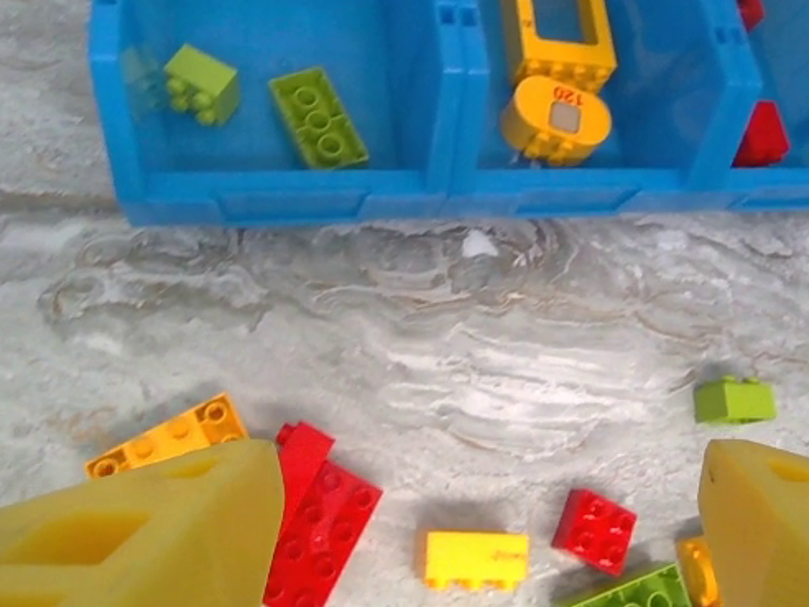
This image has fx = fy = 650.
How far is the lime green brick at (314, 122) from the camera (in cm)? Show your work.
True size ≈ 3.4 cm
Opposite edges: (289, 136), (343, 108)
Size in the image = sqrt((343 - 289)^2 + (136 - 108)^2) = 61 px
Distance from the camera = focal length * true size / size in the image = 650 * 3.4 / 61 = 36.2 cm
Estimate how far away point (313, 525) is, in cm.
28.5
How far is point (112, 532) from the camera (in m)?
0.070
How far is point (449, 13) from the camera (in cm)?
30.1
